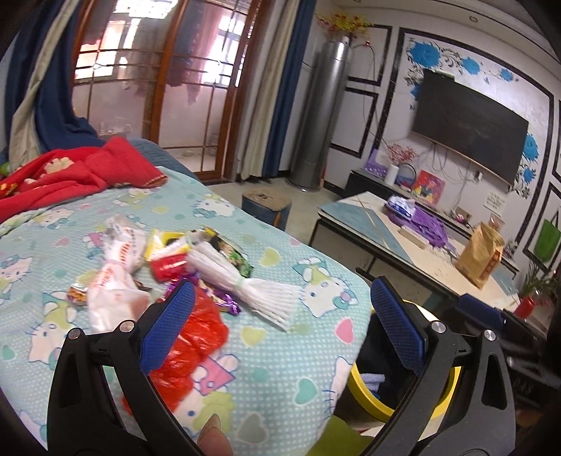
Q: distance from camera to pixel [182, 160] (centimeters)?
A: 184.3 centimetres
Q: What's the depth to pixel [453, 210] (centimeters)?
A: 162.0 centimetres
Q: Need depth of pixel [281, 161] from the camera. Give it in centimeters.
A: 246.9 centimetres
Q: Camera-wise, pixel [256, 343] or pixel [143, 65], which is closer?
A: pixel [256, 343]
